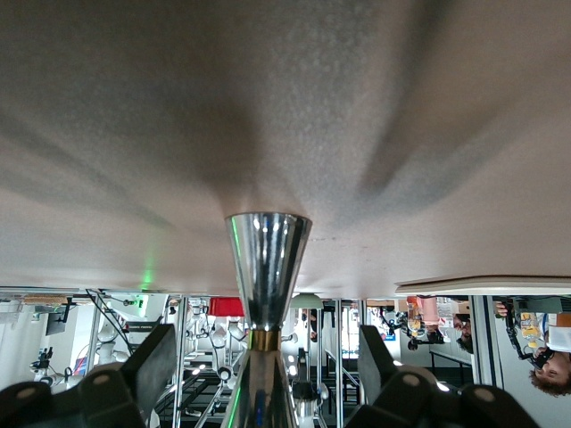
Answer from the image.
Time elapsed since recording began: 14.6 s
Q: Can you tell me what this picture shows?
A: An upside-down view from a gripper shows a shiny metal double-ended cup on a pale surface, with robot arms, metal frames and people in a workspace behind it.
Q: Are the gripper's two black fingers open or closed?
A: Open, with a gap between them
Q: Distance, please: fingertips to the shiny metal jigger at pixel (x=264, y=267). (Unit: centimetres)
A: 4.4cm
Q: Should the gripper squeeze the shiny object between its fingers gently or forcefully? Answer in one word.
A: Gently
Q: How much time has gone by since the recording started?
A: 14.6 seconds have gone by since the recording began.
